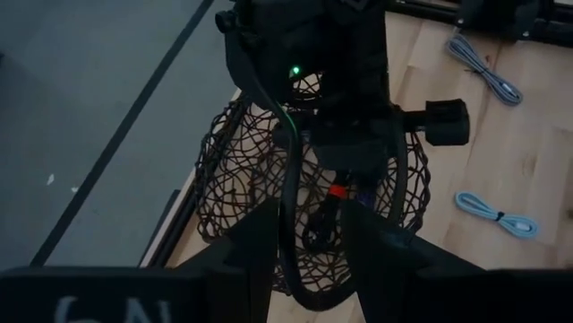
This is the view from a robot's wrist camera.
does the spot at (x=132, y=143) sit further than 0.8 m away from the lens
Yes
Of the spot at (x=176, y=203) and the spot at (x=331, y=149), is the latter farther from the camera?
No
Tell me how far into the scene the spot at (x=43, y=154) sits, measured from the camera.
Approximately 1.66 m.
